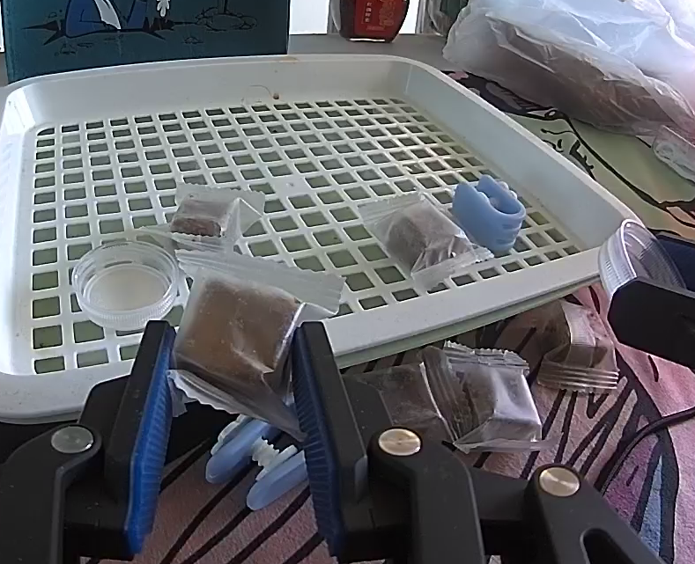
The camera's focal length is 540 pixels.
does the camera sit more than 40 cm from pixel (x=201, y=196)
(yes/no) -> No.
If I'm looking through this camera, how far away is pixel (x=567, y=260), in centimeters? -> Approximately 22 cm.
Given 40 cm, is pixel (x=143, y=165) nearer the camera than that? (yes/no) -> Yes.
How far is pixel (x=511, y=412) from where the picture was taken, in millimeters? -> I'd say 180 mm.
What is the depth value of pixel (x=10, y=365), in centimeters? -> Maybe 16 cm.
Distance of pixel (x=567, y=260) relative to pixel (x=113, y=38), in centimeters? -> ~39 cm
